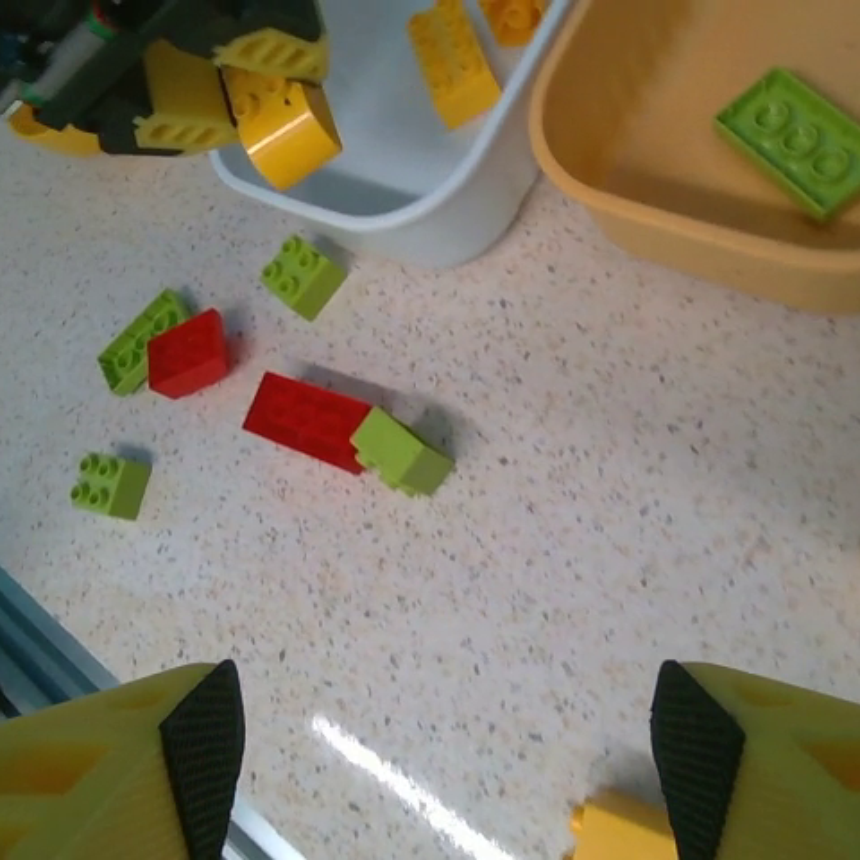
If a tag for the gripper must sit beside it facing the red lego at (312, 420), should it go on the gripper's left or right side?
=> Left.
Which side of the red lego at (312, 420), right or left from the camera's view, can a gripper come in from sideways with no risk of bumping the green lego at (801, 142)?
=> Left.
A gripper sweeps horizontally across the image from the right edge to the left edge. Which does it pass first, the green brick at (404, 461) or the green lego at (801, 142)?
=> The green lego.
